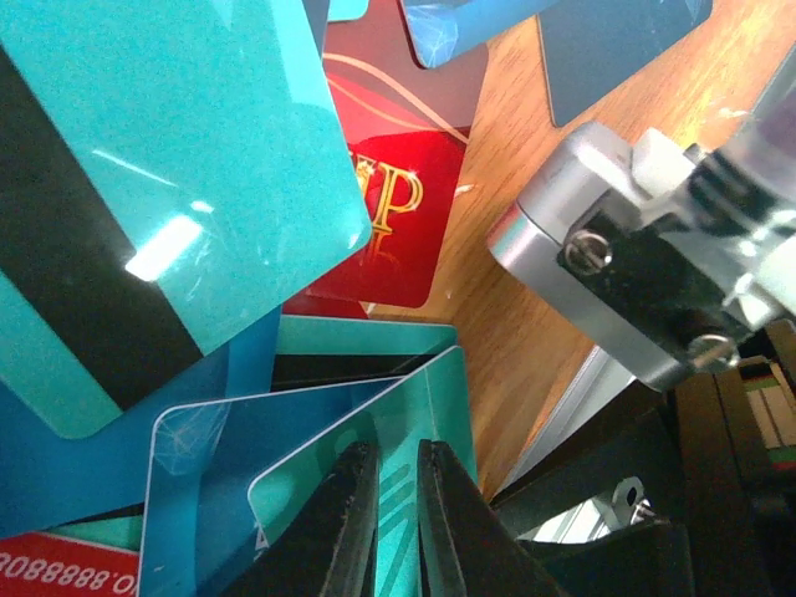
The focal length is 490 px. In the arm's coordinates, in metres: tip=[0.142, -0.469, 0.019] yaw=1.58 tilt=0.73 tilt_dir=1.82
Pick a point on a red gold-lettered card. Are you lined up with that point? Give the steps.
Red gold-lettered card: pixel (392, 212)
Spot straight below the gripper: (374, 450)
Gap right in the picture ≈ 0.005 m
Gap up in the picture ≈ 0.048 m
Picture right, in the arm's axes = (cos(yaw), sin(yaw)) = (cos(1.58), sin(1.58)) = (-0.009, 1.000)
Picture up, in the arm's axes = (-sin(yaw), cos(yaw)) = (-1.000, -0.009)
Move = gap right · picture right + gap up · picture up = 0.005 · (-0.009, 1.000) + 0.048 · (-1.000, -0.009) = (-0.048, 0.005) m
Goal = tip + move = (0.142, -0.469) + (-0.048, 0.005) = (0.094, -0.464) m
Length of the move = √((-0.048)² + 0.005²) = 0.048 m
Lined up (within 0.02 m)? 0.048 ≥ 0.02, so no
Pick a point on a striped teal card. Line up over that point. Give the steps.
Striped teal card: pixel (418, 404)
Spot straight below the gripper: (374, 450)
Gap right in the picture ≈ 0.013 m
Gap up in the picture ≈ 0.006 m
Picture right, in the arm's axes = (cos(yaw), sin(yaw)) = (cos(1.58), sin(1.58)) = (-0.009, 1.000)
Picture up, in the arm's axes = (-sin(yaw), cos(yaw)) = (-1.000, -0.009)
Move = gap right · picture right + gap up · picture up = 0.013 · (-0.009, 1.000) + 0.006 · (-1.000, -0.009) = (-0.006, 0.013) m
Goal = tip + move = (0.142, -0.469) + (-0.006, 0.013) = (0.136, -0.456) m
Length of the move = √((-0.006)² + 0.013²) = 0.014 m
Already lined up (within 0.02 m)? 0.014 < 0.02, so yes
